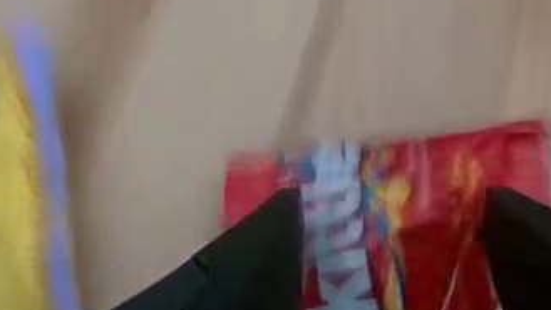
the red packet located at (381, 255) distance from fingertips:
0.011 meters
